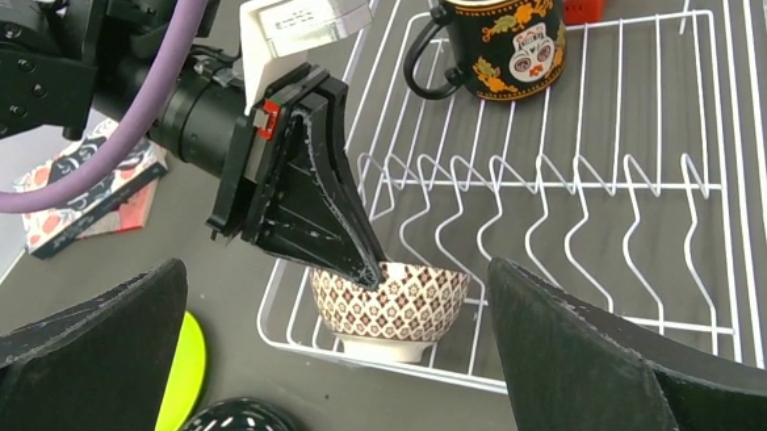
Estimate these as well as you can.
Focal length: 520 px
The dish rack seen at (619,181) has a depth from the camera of 16.7 inches.
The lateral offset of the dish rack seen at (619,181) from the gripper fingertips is 9.0 inches to the right.
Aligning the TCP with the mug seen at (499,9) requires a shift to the right.
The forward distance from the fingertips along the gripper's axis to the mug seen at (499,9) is 11.9 inches.
